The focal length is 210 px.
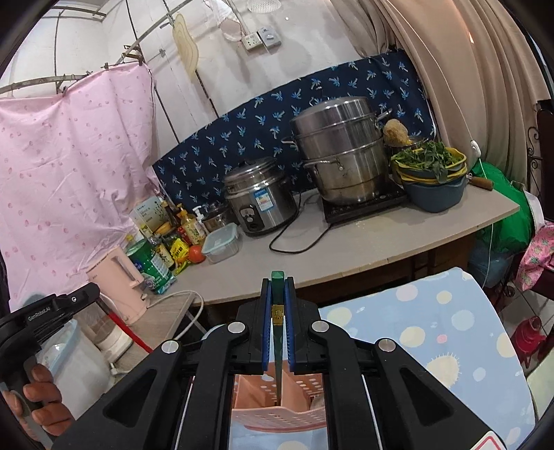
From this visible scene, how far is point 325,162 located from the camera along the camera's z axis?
1.923ft

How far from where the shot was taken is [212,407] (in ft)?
0.125

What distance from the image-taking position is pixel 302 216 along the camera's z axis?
84.3 centimetres

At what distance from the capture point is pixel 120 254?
55.4cm

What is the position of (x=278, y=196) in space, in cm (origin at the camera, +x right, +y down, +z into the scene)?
(0.1, -13.5, 78.4)

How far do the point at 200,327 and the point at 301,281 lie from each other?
41.1 cm

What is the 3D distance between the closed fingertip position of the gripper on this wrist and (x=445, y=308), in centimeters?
36.8

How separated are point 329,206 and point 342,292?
0.941 ft

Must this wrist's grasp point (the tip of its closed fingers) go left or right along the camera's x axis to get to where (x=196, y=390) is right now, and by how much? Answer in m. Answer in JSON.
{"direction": "left", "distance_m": 0.023}

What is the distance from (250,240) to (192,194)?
0.534 meters

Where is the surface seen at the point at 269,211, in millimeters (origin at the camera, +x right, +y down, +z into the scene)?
(-32, -77, 777)

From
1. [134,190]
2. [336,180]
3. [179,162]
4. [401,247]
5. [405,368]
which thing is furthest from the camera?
[179,162]

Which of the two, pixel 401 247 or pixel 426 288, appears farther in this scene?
pixel 401 247

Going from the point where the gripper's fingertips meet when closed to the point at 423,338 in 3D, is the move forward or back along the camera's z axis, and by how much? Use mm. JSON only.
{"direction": "forward", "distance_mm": 143}

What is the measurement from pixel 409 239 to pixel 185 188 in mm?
1105

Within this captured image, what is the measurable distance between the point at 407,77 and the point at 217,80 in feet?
3.037

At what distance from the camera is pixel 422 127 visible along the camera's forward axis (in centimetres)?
67.3

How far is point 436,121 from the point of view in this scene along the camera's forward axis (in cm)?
63.8

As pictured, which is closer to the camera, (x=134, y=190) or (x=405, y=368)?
(x=405, y=368)

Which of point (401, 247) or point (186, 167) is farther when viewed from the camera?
point (186, 167)

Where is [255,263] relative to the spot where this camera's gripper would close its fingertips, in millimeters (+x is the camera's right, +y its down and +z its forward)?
(-73, 63, 545)

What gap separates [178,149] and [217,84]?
1.325 feet

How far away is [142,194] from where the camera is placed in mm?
986

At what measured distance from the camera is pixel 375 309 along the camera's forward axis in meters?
0.381

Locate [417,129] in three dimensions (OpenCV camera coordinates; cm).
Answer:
(58.7, -43.6, 68.8)

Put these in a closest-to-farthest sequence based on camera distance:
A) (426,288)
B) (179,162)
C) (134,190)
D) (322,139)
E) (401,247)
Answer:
(426,288)
(401,247)
(322,139)
(134,190)
(179,162)

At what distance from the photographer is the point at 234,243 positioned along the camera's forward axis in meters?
0.782
